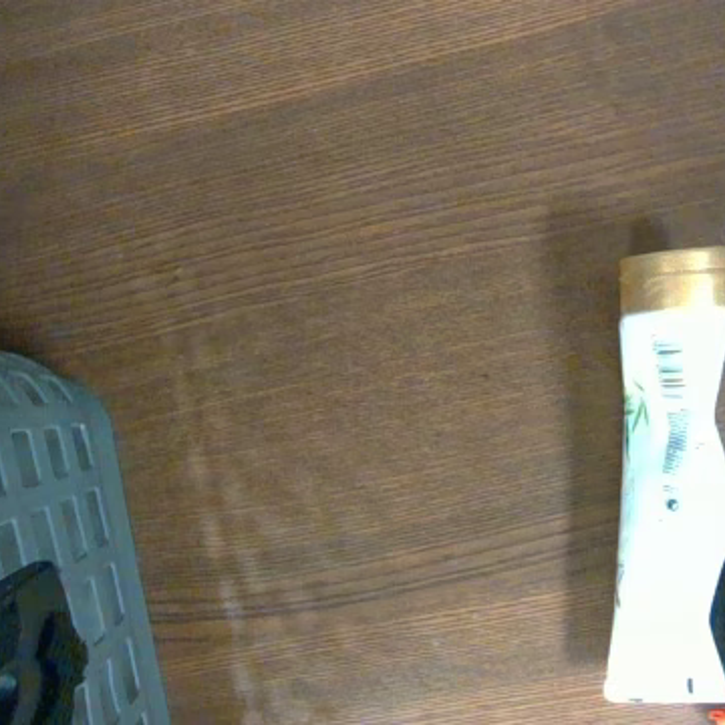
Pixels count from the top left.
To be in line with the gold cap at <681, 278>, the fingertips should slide 13 centimetres to the right.
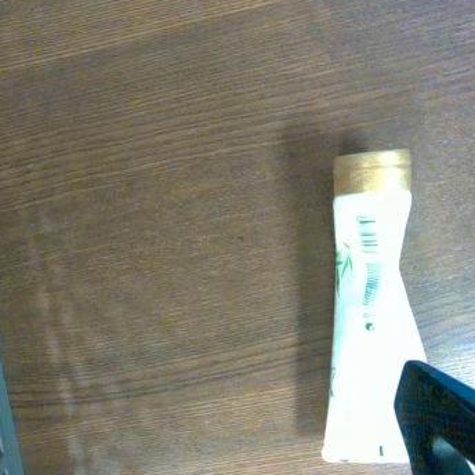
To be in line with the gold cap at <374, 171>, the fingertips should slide 13 centimetres to the right.
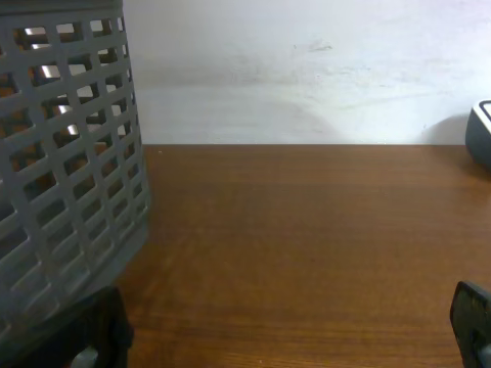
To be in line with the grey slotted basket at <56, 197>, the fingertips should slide 18 centimetres to the left.
